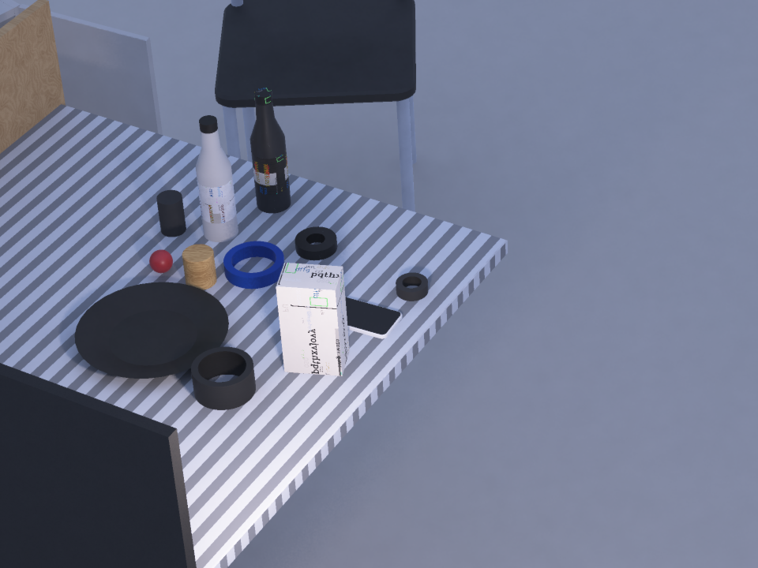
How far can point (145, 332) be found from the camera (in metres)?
3.790

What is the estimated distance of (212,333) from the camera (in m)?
3.765

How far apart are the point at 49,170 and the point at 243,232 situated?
419 millimetres

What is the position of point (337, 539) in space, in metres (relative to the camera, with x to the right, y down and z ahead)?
(-0.082, 0.505, 4.596)

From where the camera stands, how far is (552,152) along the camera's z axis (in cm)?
562.2

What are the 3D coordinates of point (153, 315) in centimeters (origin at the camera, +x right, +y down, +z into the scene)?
(-37.1, 5.1, 382.6)

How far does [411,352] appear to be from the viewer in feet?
12.265

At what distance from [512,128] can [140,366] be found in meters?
2.177

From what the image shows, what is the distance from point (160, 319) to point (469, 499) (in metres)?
1.074

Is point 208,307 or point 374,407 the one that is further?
point 374,407

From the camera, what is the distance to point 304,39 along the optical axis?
17.126 feet

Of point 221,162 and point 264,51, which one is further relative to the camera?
point 264,51

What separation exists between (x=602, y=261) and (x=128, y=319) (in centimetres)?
171.7

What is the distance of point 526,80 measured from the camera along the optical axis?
19.297 feet

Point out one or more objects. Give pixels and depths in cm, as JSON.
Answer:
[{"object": "plate", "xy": [151, 330], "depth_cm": 379.4}]

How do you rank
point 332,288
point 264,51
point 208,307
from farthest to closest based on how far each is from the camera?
point 264,51
point 208,307
point 332,288

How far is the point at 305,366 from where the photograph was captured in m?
3.681

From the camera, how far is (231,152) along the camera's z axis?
513.8 cm
